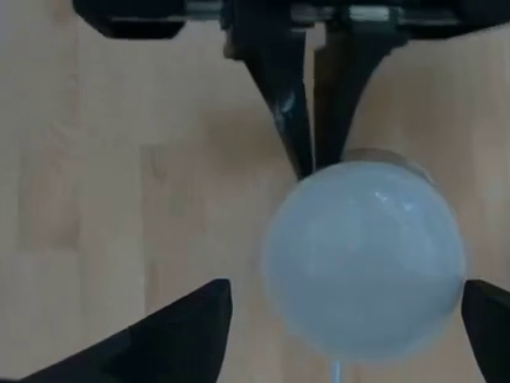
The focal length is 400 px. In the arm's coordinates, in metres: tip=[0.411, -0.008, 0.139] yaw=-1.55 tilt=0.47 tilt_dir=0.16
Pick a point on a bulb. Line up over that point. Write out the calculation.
Bulb: pixel (361, 259)
Spot straight below the gripper: (347, 292)
Offset right in the picture ~ 0.004 m
Offset up in the picture ~ 0.009 m
Picture right, in the arm's axes = (cos(yaw), sin(yaw)) = (cos(-1.55), sin(-1.55)) = (0.021, -1.000)
Picture up, in the arm's axes = (-sin(yaw), cos(yaw)) = (1.000, 0.021)
Move = offset right * picture right + offset up * picture up = 0.004 * (0.021, -1.000) + 0.009 * (1.000, 0.021) = (0.009, -0.004) m
New position = tip + move = (0.411, -0.008) + (0.009, -0.004) = (0.420, -0.012) m
Length of the move = sqrt(0.009**2 + (-0.004)**2) = 0.010 m
Lined up to begin with (within 0.02 m)? 0.010 < 0.02, so yes
